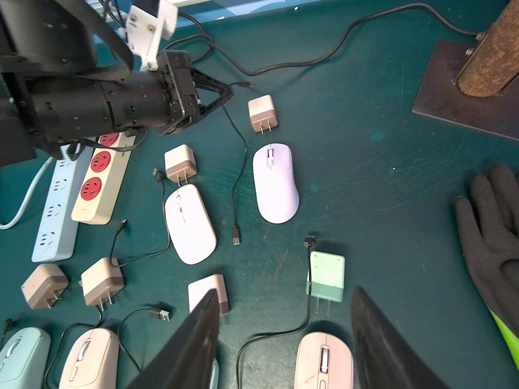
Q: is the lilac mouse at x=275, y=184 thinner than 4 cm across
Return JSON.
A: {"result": false}
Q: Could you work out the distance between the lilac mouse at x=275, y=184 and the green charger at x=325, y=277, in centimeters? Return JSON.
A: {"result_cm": 12.6}
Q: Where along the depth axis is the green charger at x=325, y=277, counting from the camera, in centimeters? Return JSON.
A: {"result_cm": 26.2}
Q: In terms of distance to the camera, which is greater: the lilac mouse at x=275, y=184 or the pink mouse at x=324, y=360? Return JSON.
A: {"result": "lilac mouse"}
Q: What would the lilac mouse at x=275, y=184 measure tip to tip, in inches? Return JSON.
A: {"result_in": 4.5}
